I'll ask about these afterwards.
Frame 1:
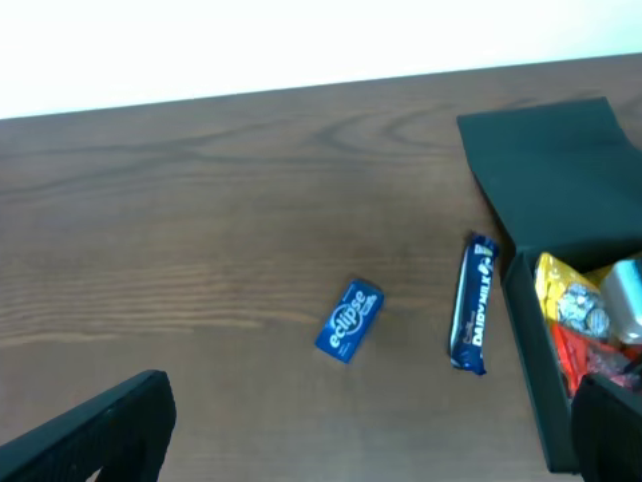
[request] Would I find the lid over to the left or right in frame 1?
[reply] right
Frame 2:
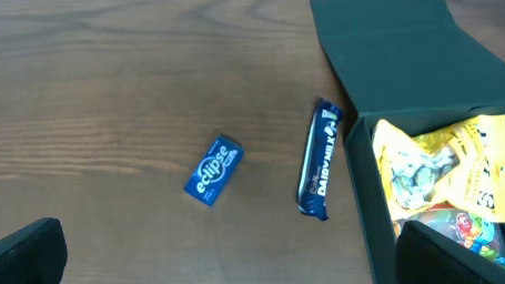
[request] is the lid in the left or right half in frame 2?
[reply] right
